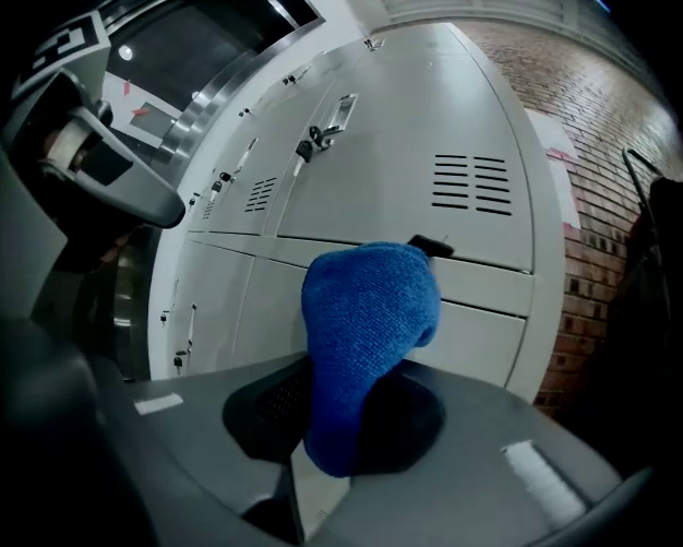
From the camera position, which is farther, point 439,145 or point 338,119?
point 338,119

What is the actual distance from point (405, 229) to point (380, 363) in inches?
4.09

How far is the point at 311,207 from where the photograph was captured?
0.181 metres

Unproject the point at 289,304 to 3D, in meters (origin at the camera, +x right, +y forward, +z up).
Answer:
(-0.055, 0.170, -0.033)

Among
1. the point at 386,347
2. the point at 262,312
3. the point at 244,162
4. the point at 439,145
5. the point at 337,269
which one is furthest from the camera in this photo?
the point at 244,162

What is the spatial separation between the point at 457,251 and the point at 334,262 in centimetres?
9.1

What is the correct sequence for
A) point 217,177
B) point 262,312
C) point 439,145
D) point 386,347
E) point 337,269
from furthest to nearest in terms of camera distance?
point 217,177 → point 262,312 → point 439,145 → point 337,269 → point 386,347

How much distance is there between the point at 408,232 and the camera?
12.6 centimetres

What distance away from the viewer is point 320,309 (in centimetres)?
8.2

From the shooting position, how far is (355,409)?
64 mm

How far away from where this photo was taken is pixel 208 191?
0.439 metres

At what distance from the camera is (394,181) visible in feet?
0.455

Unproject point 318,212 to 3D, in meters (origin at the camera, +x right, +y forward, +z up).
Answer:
(-0.026, 0.175, 0.068)

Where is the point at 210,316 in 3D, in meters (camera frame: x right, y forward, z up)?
(-0.252, 0.263, -0.083)

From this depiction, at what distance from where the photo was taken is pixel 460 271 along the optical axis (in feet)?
0.339

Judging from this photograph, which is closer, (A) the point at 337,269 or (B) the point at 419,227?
(A) the point at 337,269

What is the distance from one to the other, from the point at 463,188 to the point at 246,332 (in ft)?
0.949

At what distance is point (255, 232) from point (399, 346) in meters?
0.242

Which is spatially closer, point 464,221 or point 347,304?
point 347,304

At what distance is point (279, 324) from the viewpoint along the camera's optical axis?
0.172 m

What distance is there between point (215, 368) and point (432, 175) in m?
0.420

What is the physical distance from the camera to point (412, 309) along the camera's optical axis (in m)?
0.067

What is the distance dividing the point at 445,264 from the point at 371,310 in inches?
3.06
